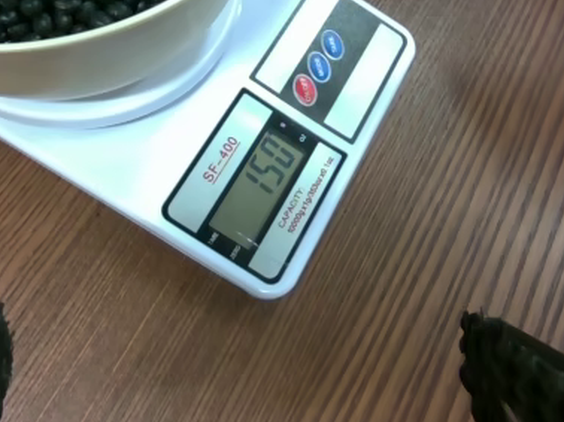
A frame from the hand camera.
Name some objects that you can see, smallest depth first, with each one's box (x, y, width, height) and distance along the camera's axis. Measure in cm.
black bean: [6, 22, 25, 20]; 18.0 cm
black bean: [31, 13, 23, 23]; 18.1 cm

